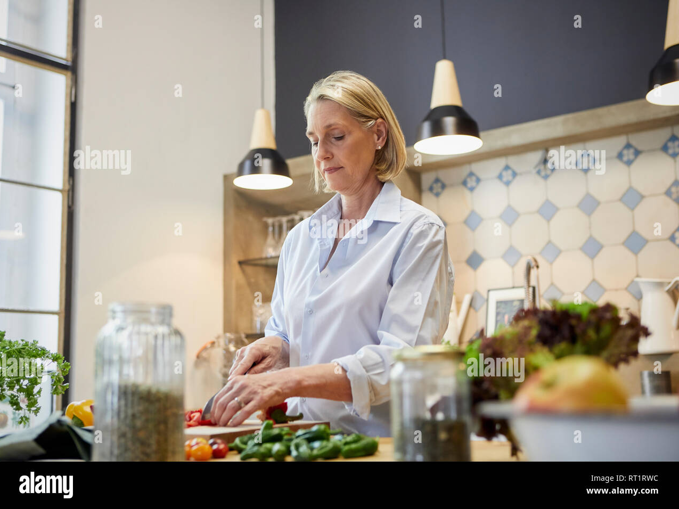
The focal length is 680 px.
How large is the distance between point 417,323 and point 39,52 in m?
2.81

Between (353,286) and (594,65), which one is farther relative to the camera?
(594,65)

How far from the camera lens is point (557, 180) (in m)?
3.08

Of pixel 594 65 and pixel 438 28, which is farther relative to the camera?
pixel 438 28

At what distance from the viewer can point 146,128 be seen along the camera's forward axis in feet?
11.9

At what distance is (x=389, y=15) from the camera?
12.7 ft

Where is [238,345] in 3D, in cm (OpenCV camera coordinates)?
(-53, 48, 358)

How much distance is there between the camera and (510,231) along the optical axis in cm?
319

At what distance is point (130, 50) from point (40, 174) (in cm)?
85

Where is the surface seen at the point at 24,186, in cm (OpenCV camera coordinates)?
(-148, -32, 321)

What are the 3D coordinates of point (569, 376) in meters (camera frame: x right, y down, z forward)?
(0.19, 0.10, 0.56)

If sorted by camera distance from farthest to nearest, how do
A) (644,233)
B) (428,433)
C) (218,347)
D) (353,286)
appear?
(218,347) > (644,233) > (353,286) > (428,433)

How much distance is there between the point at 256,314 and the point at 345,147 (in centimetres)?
210

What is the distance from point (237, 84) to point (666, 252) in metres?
2.62

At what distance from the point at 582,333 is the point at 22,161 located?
313 centimetres

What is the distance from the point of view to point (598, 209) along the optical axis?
2.97 meters

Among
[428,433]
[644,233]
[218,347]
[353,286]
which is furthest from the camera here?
[218,347]

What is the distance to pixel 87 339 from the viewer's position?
10.6ft

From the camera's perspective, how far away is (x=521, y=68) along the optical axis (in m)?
3.27

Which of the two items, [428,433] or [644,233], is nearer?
[428,433]

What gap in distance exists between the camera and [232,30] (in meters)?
4.19

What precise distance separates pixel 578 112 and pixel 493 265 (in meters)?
0.78

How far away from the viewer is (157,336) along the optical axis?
775 mm
